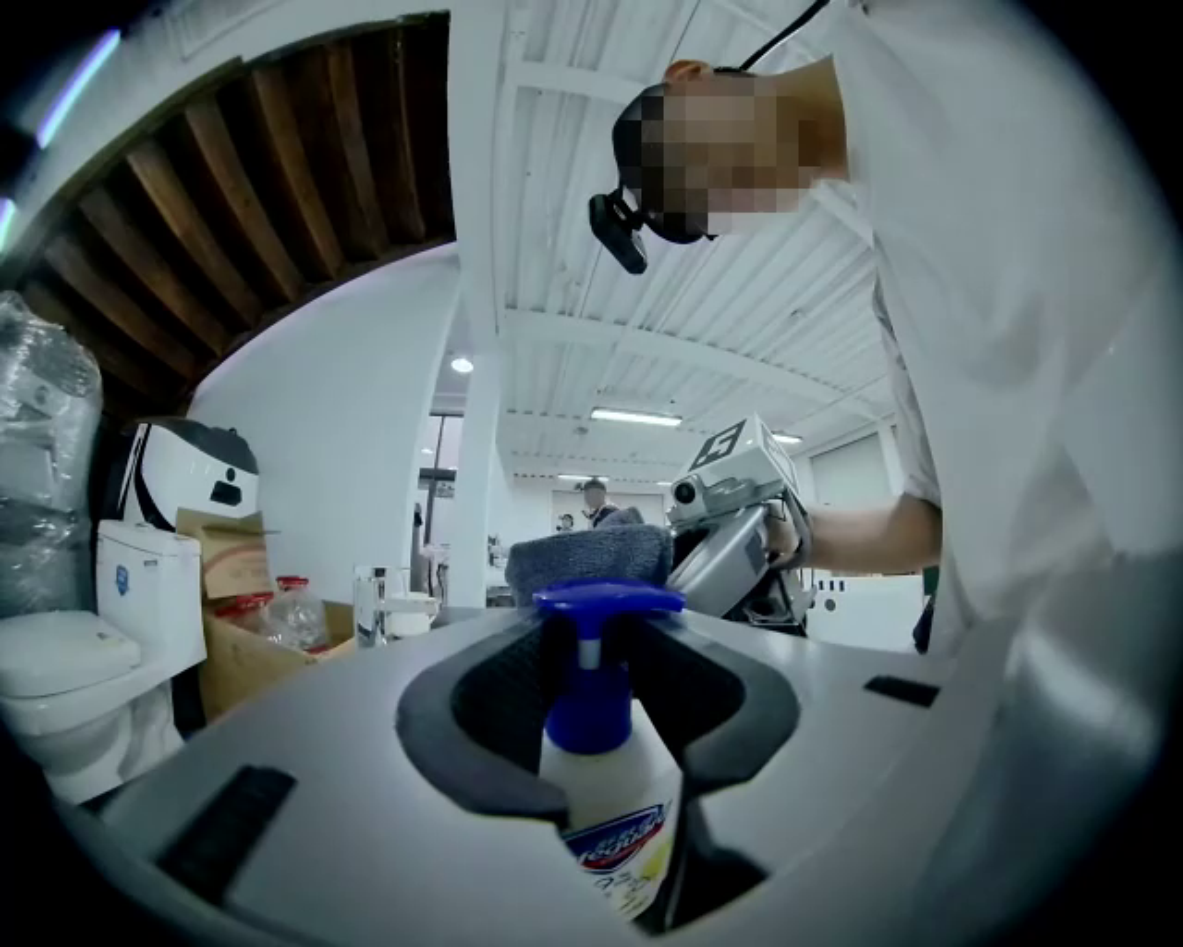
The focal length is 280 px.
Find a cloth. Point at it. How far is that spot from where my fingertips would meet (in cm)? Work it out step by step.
Where the fingertips would meet: pixel (611, 599), depth ≈ 11.0 cm
Cloth: pixel (588, 553), depth ≈ 11.0 cm
Forward = object depth − fingertip depth = 11.0 − 11.0 = 0.0 cm
Right of the fingertips ≈ -0.9 cm
Down from the fingertips ≈ -2.0 cm
Straight-line distance = √(forward² + right² + down²) = √(0.0² + (-0.9)² + (-2.0)²) = 2.2 cm
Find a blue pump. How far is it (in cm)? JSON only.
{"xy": [594, 637], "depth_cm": 8.5}
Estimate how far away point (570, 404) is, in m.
3.722
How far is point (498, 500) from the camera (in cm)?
475.6
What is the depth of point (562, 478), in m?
4.886
